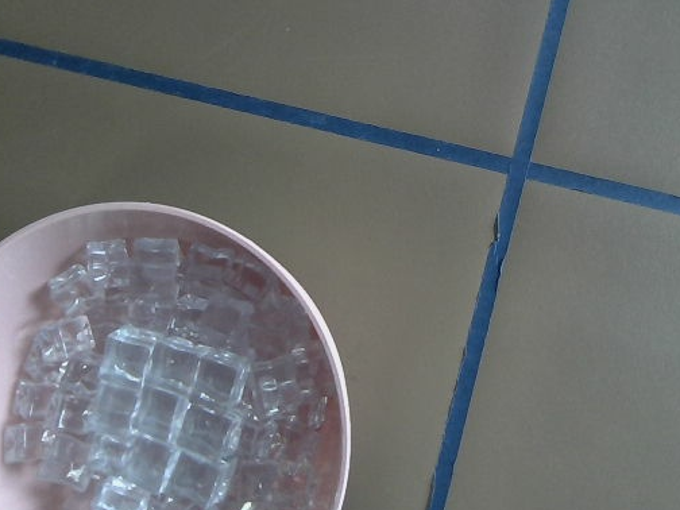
Input: Measuring sideways from the ice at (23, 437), which edge of the frame, left or right, could a ruler reach in the shortest distance?
[A] left [B] right
Output: [A] left
Input: Which way should the gripper drift, right or left, to steer clear of the ice?
[A] left [B] right
Output: [B] right
Input: Which side edge, left or right, could the pink bowl at (19, 265) reach with the shorter sideways trip?
[A] left [B] right
Output: [A] left
